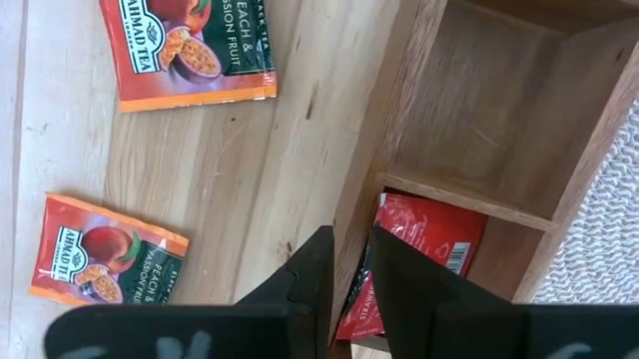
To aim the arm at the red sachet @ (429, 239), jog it 0.03m right and 0.01m down.
